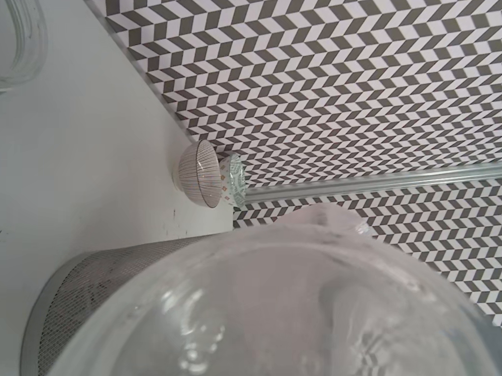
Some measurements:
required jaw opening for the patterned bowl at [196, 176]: 83 mm
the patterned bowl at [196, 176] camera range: 572 mm
